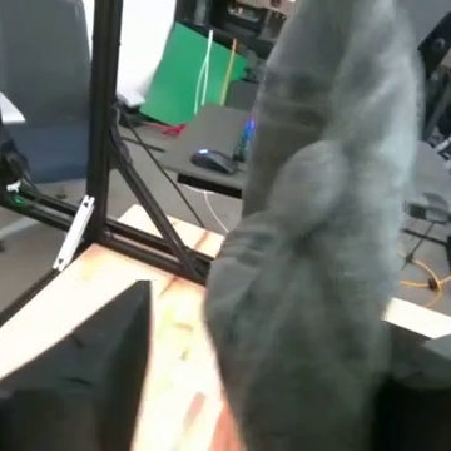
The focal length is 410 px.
three-part fingertip move to the grey hat @ [326, 251] ... right: 1.4 cm, up: 2.7 cm, back: 3.3 cm
